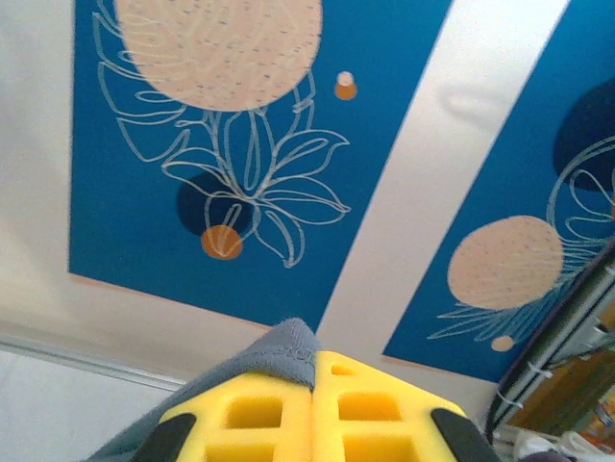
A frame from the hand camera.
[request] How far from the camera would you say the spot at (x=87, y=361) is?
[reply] 62.5 centimeters from the camera.
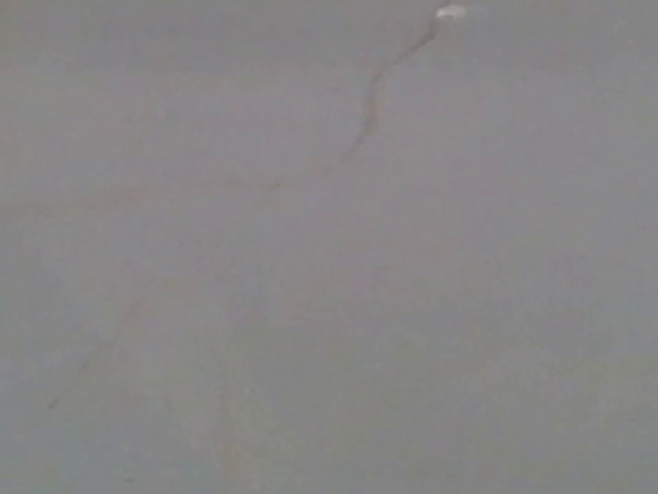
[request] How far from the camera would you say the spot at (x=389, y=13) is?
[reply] 32.2 centimeters from the camera.
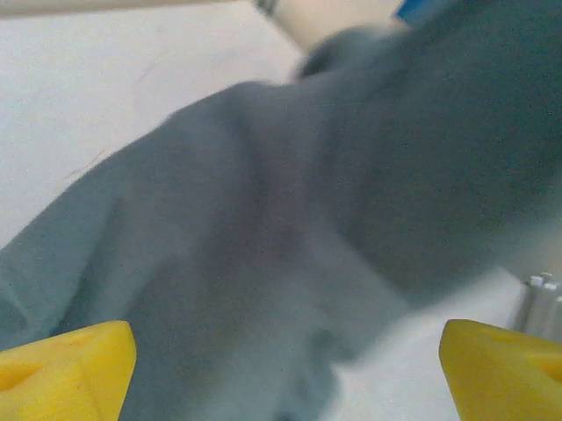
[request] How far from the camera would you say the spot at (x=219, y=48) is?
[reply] 54.3 centimeters from the camera.
